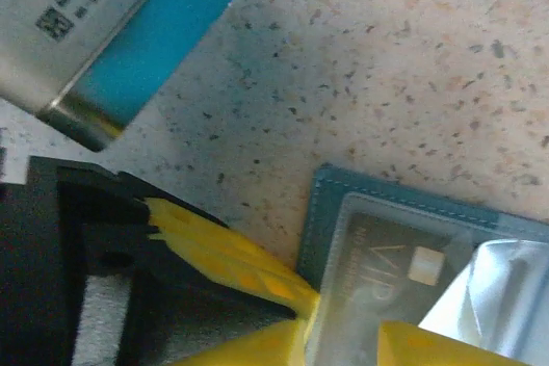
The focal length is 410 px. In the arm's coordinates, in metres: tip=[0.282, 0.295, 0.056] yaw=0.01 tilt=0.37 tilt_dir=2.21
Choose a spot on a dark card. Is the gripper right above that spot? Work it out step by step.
Dark card: at (399, 262)
Spot straight below the gripper: (369, 273)
Gap right in the picture ≈ 0.010 m
Gap up in the picture ≈ 0.004 m
Picture right, in the arm's axes = (cos(yaw), sin(yaw)) = (cos(0.01), sin(0.01)) = (1.000, 0.010)
Picture up, in the arm's axes = (-sin(yaw), cos(yaw)) = (-0.010, 1.000)
Move = gap right × picture right + gap up × picture up = 0.010 × (1.000, 0.010) + 0.004 × (-0.010, 1.000) = (0.010, 0.004) m
Target = tip + move = (0.282, 0.295) + (0.010, 0.004) = (0.292, 0.299) m
Length of the move = √(0.010² + 0.004²) = 0.011 m
Lined up (within 0.02 m)? 0.011 < 0.02, so yes
